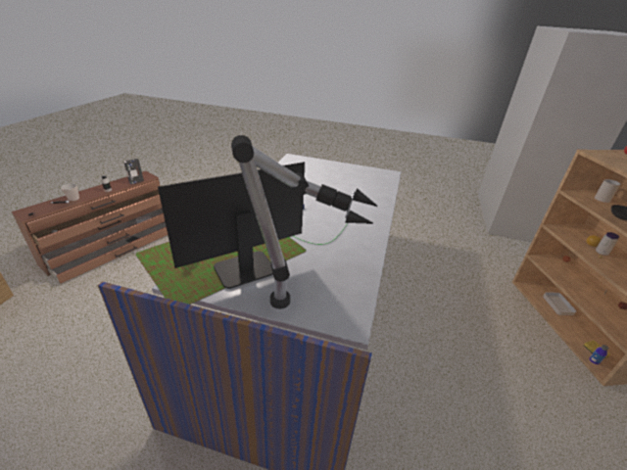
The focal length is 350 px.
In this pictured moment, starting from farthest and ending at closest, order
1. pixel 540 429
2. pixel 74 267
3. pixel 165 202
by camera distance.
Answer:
pixel 74 267 → pixel 540 429 → pixel 165 202

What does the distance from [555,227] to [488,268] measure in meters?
0.571

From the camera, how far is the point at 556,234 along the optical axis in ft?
6.994

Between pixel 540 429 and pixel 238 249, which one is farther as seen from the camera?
pixel 540 429

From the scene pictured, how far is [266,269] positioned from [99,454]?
103.6 centimetres

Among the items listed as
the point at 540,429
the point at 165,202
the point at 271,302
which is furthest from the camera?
the point at 540,429

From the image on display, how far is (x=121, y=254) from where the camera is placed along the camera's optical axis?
2461 millimetres

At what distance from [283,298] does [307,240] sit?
438mm

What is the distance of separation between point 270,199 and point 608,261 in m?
1.906

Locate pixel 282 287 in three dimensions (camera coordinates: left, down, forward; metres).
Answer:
(0.108, 0.184, 1.224)

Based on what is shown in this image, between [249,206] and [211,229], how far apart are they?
0.526 ft

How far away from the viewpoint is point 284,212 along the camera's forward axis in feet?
4.535

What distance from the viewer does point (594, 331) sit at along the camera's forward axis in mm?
2145

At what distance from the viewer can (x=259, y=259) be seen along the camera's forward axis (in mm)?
1475

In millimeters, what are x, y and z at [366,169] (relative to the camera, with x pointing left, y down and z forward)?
(-363, -443, 2374)

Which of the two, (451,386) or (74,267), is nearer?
(451,386)

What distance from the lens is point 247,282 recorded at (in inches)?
53.50

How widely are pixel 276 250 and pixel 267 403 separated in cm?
51.5

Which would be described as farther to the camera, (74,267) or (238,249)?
(74,267)

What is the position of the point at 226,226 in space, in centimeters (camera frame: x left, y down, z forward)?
(31.7, -3.0, 127.7)

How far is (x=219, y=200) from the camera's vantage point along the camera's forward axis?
1.207 meters

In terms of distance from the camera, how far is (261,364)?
105.2 cm

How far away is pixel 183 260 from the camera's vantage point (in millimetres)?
1257
